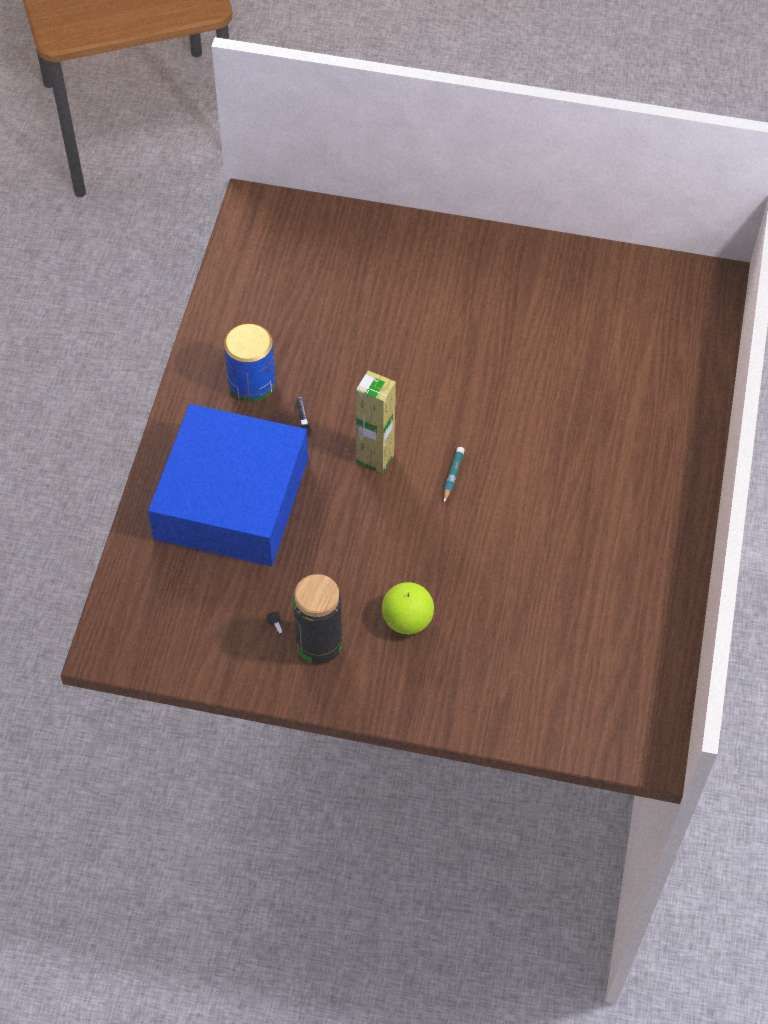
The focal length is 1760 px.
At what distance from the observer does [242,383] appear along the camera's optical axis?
272.4 cm

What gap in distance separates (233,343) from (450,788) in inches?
44.52

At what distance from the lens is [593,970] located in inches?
126.84

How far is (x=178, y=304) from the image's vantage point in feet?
13.256

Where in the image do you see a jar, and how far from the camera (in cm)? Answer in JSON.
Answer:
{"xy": [318, 619], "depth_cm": 240.6}

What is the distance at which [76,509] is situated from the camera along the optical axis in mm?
3743

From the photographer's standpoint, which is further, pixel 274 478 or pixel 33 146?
pixel 33 146

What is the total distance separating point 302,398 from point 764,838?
131.7 centimetres

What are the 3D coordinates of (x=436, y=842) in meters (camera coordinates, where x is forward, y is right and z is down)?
(3.351, 0.100, 0.629)

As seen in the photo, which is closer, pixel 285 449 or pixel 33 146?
pixel 285 449

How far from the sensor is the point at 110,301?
404.3cm

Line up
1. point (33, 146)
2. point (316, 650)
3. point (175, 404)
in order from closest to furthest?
point (316, 650) < point (175, 404) < point (33, 146)

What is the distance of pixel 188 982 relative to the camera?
126.14 inches

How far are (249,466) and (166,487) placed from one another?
0.413ft

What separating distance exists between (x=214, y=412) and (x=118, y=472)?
46.59 inches

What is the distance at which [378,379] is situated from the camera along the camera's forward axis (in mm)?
2554

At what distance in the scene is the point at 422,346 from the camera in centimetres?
282.7

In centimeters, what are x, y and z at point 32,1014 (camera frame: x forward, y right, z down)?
(317.1, -63.3, 90.6)
